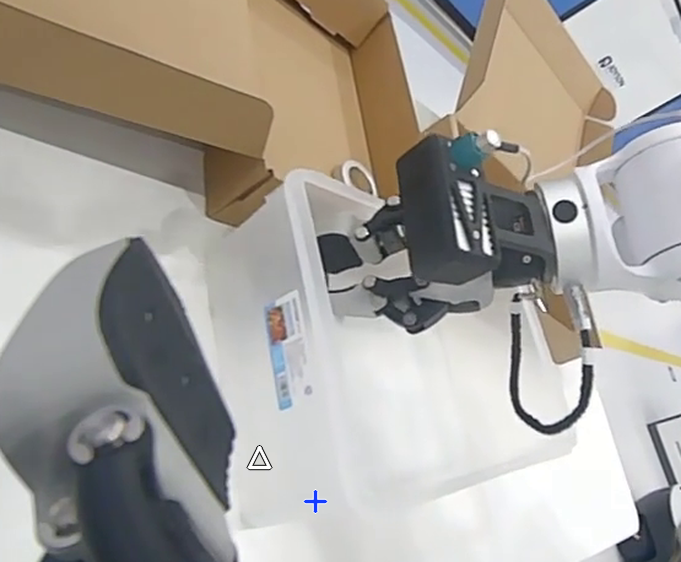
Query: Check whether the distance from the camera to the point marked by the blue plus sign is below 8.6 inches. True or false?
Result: False
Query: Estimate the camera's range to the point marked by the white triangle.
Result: 14.0 inches
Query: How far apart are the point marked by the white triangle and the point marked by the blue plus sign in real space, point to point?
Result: 2.1 inches
